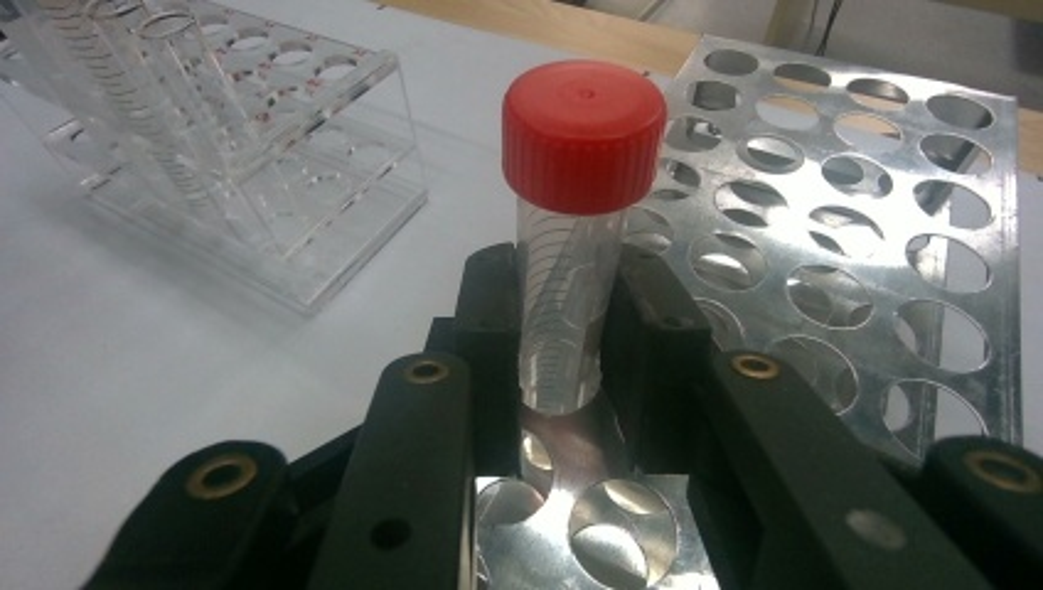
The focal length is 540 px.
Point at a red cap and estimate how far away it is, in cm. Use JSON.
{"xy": [584, 111], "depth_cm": 5.9}
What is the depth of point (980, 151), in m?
0.154
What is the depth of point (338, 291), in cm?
22.3
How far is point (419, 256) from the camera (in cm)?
23.5
